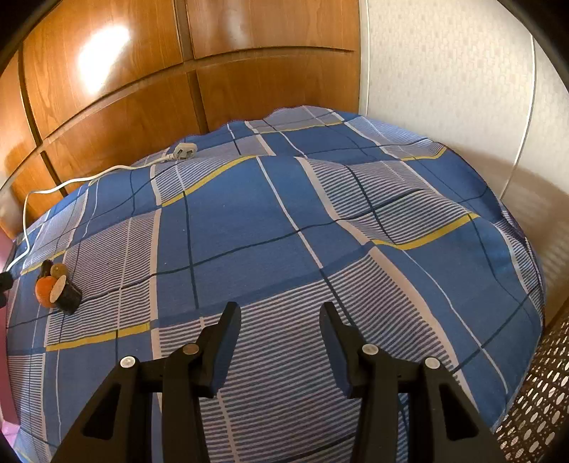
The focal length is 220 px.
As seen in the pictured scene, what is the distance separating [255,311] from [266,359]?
0.034 metres

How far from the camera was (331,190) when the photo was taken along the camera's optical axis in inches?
7.81

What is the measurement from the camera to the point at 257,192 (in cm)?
21.5

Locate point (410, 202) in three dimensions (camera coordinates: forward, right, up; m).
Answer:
(0.173, 0.121, 0.042)

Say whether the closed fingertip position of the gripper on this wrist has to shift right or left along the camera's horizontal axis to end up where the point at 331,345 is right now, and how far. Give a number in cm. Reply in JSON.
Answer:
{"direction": "right", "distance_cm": 2.1}

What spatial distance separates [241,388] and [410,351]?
0.098m

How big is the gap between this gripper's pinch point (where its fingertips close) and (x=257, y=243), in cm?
6.9

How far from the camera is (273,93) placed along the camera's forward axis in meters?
0.379

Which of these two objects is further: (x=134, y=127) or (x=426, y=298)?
(x=134, y=127)

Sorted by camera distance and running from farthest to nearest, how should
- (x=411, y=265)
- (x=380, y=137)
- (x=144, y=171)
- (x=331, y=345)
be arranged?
(x=380, y=137), (x=144, y=171), (x=411, y=265), (x=331, y=345)

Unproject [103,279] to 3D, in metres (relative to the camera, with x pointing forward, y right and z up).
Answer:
(0.168, -0.179, -0.031)

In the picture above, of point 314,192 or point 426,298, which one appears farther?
point 314,192

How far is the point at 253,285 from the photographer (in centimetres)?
15.5

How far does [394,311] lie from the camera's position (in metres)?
0.116

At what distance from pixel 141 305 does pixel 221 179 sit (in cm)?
15.0

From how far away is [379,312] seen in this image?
0.123 meters

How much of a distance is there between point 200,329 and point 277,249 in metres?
0.085

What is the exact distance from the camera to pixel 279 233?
187mm

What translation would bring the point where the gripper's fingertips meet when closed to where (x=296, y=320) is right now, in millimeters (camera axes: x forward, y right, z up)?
(6, 9, -9)

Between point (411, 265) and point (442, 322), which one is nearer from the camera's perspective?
point (442, 322)

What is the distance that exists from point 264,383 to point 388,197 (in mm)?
181

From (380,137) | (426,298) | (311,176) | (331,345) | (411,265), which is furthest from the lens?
(380,137)

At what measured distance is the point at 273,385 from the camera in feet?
0.351

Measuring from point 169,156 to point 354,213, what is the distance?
0.948 ft

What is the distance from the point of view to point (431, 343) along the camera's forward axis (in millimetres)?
88

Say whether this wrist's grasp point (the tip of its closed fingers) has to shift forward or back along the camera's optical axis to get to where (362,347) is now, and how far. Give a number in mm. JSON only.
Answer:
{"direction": "back", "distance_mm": 58}

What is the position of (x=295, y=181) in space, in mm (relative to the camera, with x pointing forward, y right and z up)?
(207, 15, 65)
